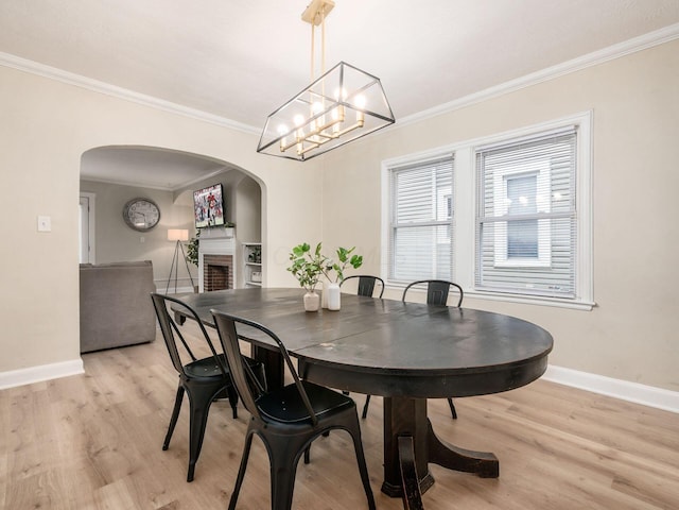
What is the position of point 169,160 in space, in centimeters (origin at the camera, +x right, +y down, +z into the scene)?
(-290, -160, 595)

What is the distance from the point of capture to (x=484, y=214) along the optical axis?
3336mm

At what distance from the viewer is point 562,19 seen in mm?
2254

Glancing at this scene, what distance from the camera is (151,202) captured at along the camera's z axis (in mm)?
7934

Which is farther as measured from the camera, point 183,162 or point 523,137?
point 183,162

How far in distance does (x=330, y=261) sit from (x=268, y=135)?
267cm

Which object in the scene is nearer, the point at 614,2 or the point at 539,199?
the point at 614,2

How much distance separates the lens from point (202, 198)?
22.3ft

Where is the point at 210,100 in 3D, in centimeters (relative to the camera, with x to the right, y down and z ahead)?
(-128, -153, 347)

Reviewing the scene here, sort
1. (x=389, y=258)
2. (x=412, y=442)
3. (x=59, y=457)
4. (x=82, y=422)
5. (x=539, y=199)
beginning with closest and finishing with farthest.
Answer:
(x=412, y=442), (x=59, y=457), (x=82, y=422), (x=539, y=199), (x=389, y=258)

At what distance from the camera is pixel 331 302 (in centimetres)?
207

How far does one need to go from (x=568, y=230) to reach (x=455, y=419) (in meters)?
1.79

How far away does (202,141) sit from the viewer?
3.84 m

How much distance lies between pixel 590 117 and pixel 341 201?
9.03 feet

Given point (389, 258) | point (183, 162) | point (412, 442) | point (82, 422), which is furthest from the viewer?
point (183, 162)

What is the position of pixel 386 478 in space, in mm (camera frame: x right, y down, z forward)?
(207, 980, 1531)

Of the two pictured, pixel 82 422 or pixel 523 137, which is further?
pixel 523 137

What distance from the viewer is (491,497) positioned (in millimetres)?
1510

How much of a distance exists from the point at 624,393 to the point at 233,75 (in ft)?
12.9

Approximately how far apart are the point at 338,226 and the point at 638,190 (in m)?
3.05

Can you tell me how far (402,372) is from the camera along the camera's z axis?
1.06 m

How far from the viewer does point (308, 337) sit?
4.71 ft

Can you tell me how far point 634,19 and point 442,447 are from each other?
2869 millimetres
